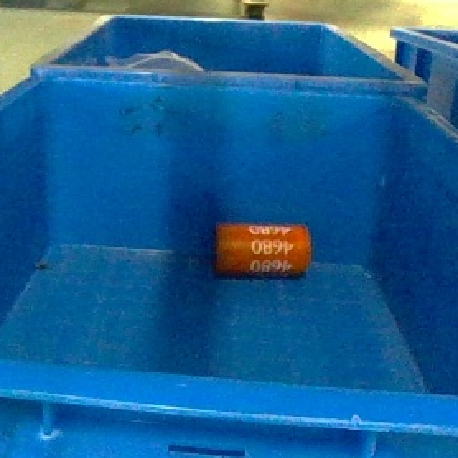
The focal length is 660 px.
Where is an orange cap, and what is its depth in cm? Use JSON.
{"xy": [262, 251], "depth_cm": 54.1}
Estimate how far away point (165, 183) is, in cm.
57.5
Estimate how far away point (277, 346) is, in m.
0.480
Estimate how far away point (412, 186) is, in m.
0.489
